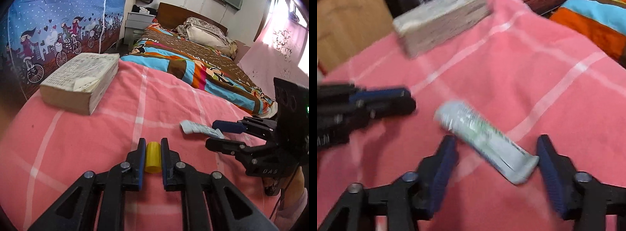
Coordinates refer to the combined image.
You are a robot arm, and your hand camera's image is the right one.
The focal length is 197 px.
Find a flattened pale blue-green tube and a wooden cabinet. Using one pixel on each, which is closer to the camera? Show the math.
Flattened pale blue-green tube: pixel (479, 131), depth ≈ 12.3 cm
Wooden cabinet: pixel (346, 14), depth ≈ 57.9 cm
Depths: 12.3 < 57.9
Closer to the camera: flattened pale blue-green tube
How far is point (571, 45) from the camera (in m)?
0.17
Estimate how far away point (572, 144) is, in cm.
10.9
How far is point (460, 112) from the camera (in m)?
0.13
